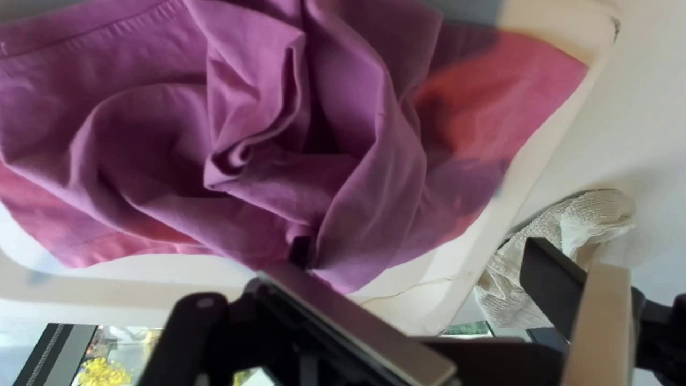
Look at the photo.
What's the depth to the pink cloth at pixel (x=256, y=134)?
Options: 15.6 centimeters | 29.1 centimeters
15.6 centimeters
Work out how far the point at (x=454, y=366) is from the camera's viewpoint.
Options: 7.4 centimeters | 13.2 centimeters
7.4 centimeters
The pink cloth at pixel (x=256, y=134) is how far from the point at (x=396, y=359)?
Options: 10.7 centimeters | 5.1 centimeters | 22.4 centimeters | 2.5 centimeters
10.7 centimeters
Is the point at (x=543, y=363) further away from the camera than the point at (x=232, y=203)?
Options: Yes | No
No
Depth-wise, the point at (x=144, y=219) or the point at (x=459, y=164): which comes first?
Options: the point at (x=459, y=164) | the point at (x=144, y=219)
the point at (x=144, y=219)
